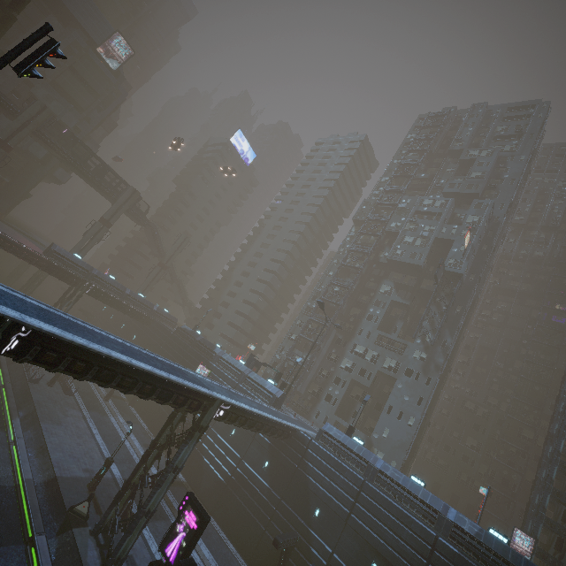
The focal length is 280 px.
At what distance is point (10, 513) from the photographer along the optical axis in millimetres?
18656

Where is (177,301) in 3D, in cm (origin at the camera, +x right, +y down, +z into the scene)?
(-2752, 472, 7369)

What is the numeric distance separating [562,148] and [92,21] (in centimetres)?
11636

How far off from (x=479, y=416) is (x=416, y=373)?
2492cm

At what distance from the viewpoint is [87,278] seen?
140ft

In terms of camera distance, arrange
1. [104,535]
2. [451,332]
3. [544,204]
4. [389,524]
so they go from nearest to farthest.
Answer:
[104,535]
[389,524]
[451,332]
[544,204]

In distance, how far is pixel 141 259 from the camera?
7156 cm

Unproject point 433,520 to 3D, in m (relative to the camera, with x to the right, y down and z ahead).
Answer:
(11.74, 18.49, 22.03)

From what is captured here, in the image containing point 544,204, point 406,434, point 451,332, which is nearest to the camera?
point 406,434

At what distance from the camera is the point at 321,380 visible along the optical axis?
46.5m

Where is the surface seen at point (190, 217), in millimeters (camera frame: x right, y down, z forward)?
(-26105, -18610, 79938)

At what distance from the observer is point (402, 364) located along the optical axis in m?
42.2

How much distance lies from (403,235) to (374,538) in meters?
43.0

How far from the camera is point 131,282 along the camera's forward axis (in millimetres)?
71125

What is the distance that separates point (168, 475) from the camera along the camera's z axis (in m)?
19.4

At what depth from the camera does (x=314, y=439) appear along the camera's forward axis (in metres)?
29.1

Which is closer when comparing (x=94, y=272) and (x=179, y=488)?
(x=179, y=488)

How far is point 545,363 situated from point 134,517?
6845cm

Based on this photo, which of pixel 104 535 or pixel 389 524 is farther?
pixel 389 524

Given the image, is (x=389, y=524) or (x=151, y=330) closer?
(x=389, y=524)

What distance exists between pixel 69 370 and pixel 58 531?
46.8ft

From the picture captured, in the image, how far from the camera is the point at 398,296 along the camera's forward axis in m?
48.3

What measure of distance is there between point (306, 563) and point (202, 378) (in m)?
18.1
